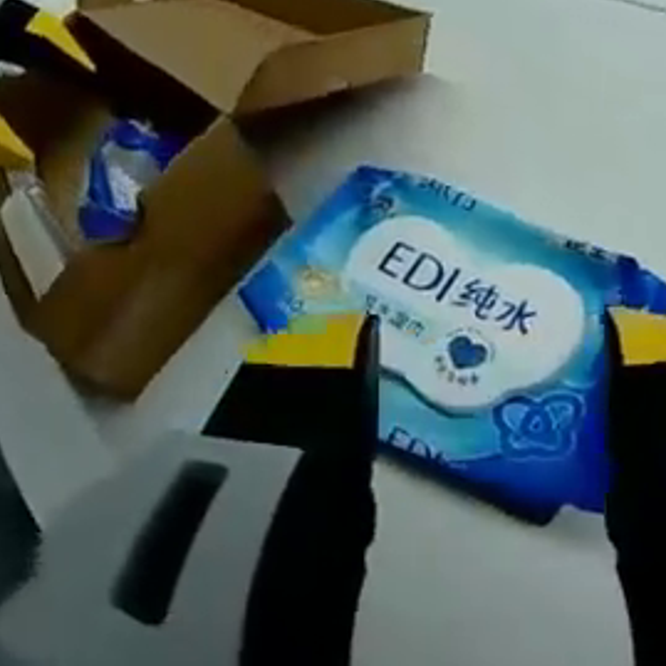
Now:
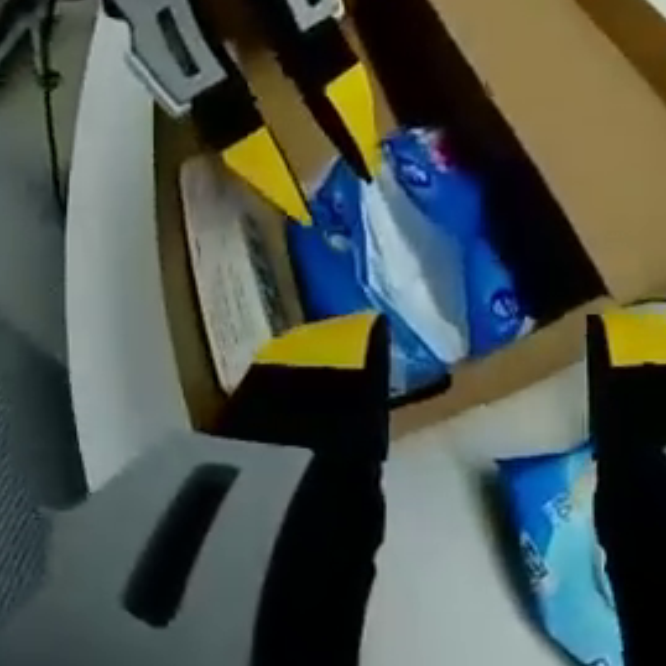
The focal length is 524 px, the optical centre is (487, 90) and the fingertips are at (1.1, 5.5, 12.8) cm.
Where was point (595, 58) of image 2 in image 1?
[247, 28]
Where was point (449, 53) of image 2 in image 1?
[137, 63]
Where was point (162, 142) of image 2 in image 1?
out of view
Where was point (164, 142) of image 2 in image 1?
out of view
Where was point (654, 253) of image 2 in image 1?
[250, 81]
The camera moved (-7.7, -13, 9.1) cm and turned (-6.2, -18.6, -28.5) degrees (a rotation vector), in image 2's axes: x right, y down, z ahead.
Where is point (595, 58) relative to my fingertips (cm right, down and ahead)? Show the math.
In image 1: (247, 28)
Lens distortion: too large to triangulate
Depth by eye ≈ 32.6 cm
Right of the camera = (x - centre x) × depth / focal length = (595 - 487) × 32.6 / 524 = 6.7 cm
Down from the camera = (y - centre y) × depth / focal length = (58 - 90) × 32.6 / 524 = -2.0 cm
Offset = (right, down, depth) - fingertips = (6.7, -2.0, 32.6) - (1.1, 5.5, 12.8) = (5.6, -7.5, 19.8) cm
Is that point where the fingertips would close? no
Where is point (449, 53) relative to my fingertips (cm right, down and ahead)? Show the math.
In image 1: (137, 63)
Lens distortion: too large to triangulate
Depth by eye ≈ 26.4 cm
Right of the camera = (x - centre x) × depth / focal length = (449 - 487) × 26.4 / 524 = -1.9 cm
Down from the camera = (y - centre y) × depth / focal length = (53 - 90) × 26.4 / 524 = -1.9 cm
Offset = (right, down, depth) - fingertips = (-1.9, -1.9, 26.4) - (1.1, 5.5, 12.8) = (-3.0, -7.4, 13.6) cm
Is that point where the fingertips would close? no
